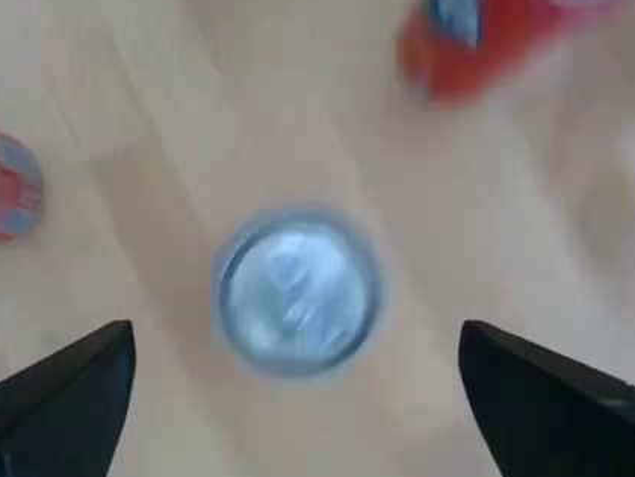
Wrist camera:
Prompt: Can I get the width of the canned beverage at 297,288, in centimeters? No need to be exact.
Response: The width of the canned beverage at 297,288 is 10 cm.

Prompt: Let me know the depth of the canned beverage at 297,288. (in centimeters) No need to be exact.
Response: In camera coordinates, the canned beverage at 297,288 has a depth of 28 cm.

